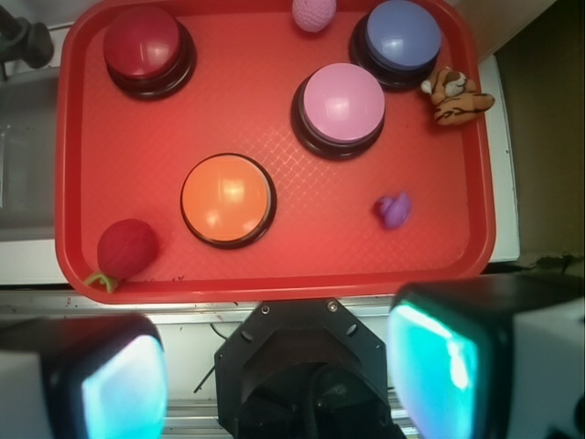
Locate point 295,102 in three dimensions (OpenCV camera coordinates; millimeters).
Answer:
(16, -111, 274)

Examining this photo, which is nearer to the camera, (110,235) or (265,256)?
(110,235)

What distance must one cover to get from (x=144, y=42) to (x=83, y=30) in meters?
0.087

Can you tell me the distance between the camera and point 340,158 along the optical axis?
0.947 ft

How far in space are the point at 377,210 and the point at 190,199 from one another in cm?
17.1

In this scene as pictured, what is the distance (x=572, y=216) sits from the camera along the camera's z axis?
0.774 feet

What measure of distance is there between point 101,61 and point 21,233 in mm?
189

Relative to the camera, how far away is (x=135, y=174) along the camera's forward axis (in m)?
0.283

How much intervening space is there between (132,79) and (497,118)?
365 millimetres

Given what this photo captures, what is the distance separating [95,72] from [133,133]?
0.077m

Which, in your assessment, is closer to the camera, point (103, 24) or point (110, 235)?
point (110, 235)

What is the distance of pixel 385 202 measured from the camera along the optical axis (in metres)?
0.267

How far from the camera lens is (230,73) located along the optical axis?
11.42 inches

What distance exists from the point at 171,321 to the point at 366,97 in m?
0.268

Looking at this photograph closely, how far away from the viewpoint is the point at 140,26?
25.6 cm

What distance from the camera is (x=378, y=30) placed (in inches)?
10.44

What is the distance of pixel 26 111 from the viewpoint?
0.285m

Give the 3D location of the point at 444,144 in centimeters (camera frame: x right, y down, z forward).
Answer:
(16.5, -7.9, 29.3)

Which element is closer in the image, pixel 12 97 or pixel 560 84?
pixel 560 84

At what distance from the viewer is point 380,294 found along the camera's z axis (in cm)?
27.9

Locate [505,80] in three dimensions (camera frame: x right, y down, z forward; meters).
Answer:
(0.241, -0.151, 0.296)
